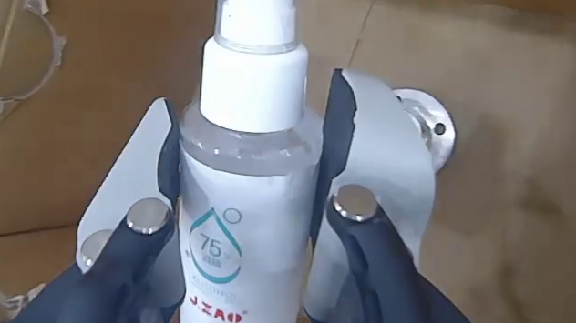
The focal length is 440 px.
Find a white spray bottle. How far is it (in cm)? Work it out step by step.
Pixel: (250, 141)
Edge pixels: (182, 155), (318, 158)
Size in the image = √((318 − 182)² + (158 − 155)²) = 136 px
Physical size ≈ 3.4 cm
Distance from the camera = focal length × physical size ÷ size in the image = 440 × 3.4 ÷ 136 = 11.0 cm
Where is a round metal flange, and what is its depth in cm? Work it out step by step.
Pixel: (432, 117)
Edge pixels: (414, 89), (450, 156)
Size in the image = √((450 − 414)² + (156 − 89)²) = 76 px
Physical size ≈ 4.3 cm
Distance from the camera = focal length × physical size ÷ size in the image = 440 × 4.3 ÷ 76 = 24.9 cm
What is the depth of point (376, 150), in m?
0.099
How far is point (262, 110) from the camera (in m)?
0.104
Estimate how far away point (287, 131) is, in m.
0.107
